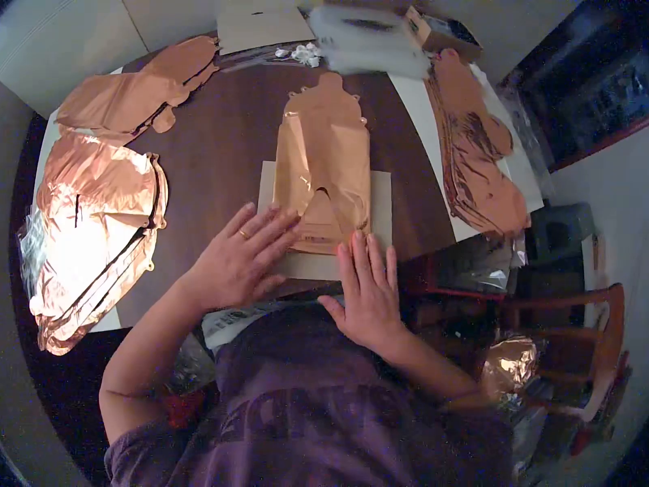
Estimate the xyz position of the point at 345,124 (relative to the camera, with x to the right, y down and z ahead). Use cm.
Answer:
(3.4, -17.9, 34.6)

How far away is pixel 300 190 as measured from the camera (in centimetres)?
33.1

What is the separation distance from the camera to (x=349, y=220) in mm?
342

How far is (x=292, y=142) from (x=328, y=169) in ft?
0.219

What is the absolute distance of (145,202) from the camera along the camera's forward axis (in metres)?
0.299

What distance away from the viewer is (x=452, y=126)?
399mm

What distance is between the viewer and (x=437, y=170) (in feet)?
1.258

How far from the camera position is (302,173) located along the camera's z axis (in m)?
0.334

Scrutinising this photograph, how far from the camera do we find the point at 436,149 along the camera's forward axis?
38.8cm

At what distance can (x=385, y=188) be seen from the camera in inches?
14.13

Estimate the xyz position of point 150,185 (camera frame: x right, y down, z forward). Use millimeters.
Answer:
(-263, -86, 304)

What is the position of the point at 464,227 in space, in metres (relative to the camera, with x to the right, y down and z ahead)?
(0.244, -0.026, 0.384)

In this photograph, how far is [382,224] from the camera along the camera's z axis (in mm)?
351
